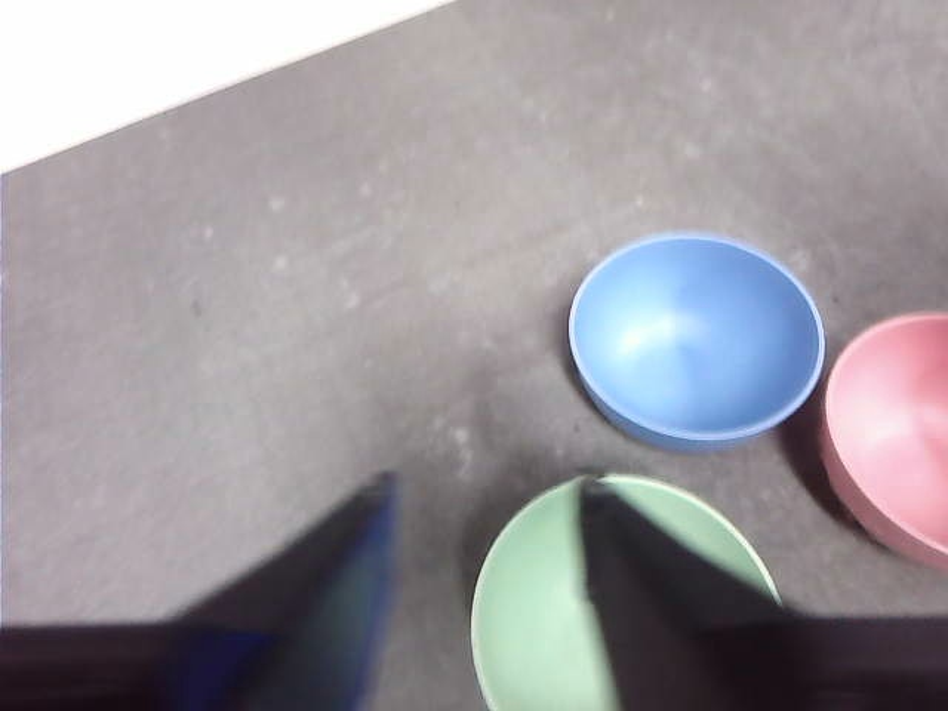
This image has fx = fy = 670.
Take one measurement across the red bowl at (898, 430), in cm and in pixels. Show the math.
Real size ≈ 13.0 cm
Edge pixels: (883, 322), (883, 544)
Size in the image = 544 - 322 = 222 px
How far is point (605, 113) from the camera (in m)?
0.653
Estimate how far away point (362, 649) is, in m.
0.106
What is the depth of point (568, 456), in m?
0.458
